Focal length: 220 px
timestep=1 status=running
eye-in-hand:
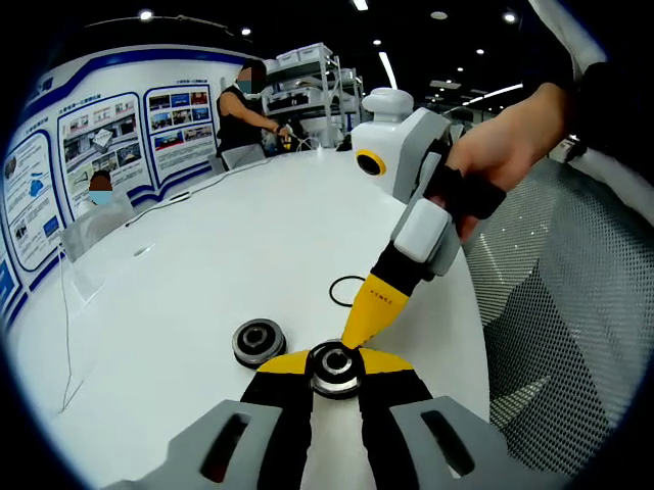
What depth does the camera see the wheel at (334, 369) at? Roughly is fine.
125 mm
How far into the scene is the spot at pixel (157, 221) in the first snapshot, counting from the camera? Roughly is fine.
527 mm
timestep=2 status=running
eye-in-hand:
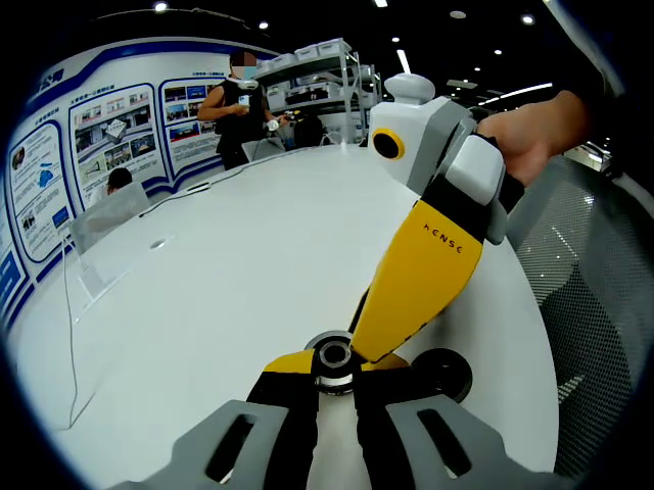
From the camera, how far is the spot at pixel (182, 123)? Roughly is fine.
1505 mm
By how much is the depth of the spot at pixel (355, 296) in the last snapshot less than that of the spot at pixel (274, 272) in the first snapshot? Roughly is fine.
62 mm
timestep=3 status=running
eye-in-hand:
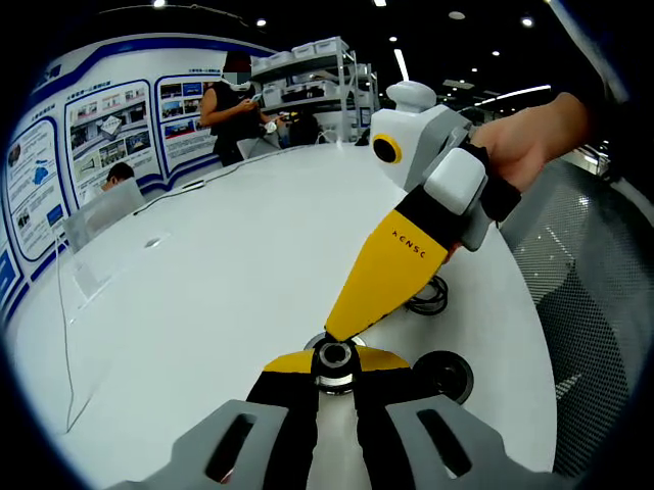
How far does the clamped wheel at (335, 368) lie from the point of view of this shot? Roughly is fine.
112 mm
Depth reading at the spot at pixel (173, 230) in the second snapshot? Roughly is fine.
391 mm
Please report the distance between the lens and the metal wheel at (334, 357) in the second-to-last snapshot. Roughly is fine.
127 mm
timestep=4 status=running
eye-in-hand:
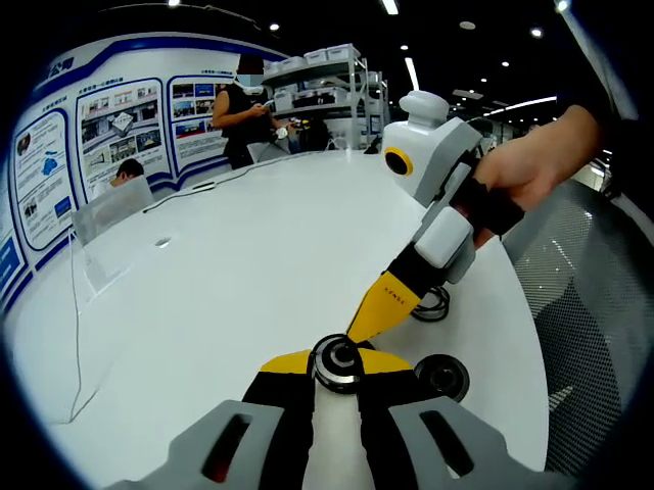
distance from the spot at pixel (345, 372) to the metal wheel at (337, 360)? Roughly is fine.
10 mm
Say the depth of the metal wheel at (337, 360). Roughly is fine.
129 mm
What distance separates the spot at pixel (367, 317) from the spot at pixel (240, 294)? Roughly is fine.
153 mm
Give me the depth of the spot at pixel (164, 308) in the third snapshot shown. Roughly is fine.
180 mm
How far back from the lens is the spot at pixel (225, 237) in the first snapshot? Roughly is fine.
352 mm
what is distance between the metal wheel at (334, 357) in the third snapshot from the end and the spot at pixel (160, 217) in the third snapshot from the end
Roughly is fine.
665 mm
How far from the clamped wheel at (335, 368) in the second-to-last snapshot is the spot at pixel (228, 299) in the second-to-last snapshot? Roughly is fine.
135 mm
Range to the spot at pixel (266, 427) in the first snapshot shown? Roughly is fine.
45 mm
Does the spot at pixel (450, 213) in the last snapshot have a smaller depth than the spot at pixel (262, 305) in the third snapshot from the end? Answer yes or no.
Yes
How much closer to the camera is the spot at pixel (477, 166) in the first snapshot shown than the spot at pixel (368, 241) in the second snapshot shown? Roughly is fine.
149 mm
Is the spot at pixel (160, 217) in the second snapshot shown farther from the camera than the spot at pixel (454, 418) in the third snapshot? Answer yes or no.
Yes
